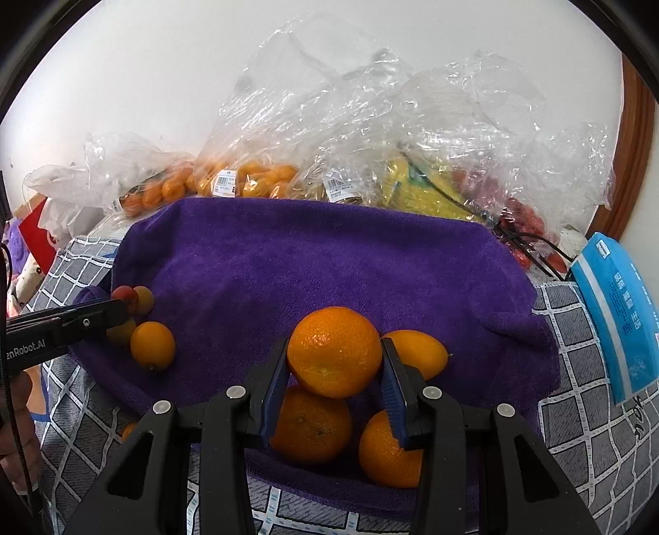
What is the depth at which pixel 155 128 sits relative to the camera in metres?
0.34

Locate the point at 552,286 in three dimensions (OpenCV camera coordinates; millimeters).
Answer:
(207, 6, 175)

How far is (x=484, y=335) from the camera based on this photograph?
14.6cm

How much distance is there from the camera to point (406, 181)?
23.9cm

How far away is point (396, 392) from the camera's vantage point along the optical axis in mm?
79

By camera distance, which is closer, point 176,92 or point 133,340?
point 133,340

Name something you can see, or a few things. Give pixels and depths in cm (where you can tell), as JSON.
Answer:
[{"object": "lemon-shaped orange fruit", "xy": [419, 351], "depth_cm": 12.5}, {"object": "loose orange", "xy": [152, 345], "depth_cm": 12.7}, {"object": "blue packet", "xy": [618, 312]}]

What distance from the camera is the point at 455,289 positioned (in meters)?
0.19

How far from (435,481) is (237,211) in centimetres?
25.9

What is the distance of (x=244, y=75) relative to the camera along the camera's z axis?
0.22m

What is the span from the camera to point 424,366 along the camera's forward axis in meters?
0.12

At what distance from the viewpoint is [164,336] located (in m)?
0.14

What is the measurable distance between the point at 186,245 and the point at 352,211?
0.18 m

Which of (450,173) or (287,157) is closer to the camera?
(450,173)

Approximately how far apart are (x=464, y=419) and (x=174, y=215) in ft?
1.00

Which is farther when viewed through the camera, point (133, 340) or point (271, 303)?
point (271, 303)

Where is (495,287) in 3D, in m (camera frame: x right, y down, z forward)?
(0.114, 0.005, 0.154)

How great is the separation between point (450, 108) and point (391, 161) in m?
0.09
